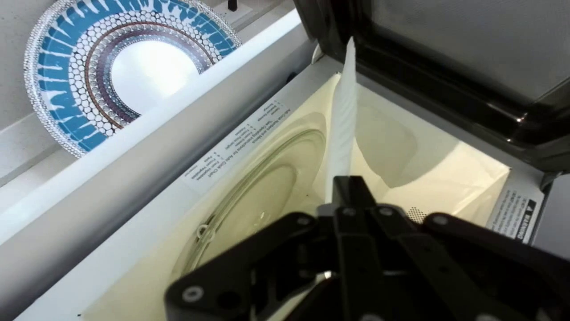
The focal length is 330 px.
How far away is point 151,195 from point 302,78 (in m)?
0.197

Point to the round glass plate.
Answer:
(267, 196)

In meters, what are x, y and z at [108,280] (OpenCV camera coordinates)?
(-0.125, 0.083, 0.229)

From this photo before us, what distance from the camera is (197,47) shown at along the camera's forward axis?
2.321 feet

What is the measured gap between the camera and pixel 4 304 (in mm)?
215

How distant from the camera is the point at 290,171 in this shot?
38.1 centimetres

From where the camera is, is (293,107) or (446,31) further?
(293,107)

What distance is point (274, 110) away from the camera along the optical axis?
330 mm

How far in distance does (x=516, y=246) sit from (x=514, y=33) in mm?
182

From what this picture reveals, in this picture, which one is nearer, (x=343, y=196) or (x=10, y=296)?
(x=343, y=196)

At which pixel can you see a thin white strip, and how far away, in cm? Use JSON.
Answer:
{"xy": [345, 112], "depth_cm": 19.7}

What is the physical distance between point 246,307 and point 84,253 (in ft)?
0.734

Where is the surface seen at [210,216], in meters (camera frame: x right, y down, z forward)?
(-0.071, 0.051, 0.301)

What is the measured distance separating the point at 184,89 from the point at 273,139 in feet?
0.307

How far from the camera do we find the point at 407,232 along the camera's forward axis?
111mm

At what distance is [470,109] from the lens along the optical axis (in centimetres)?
29.4

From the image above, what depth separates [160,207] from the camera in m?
0.261

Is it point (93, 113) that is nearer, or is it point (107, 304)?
point (107, 304)

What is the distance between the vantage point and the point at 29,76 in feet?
1.822
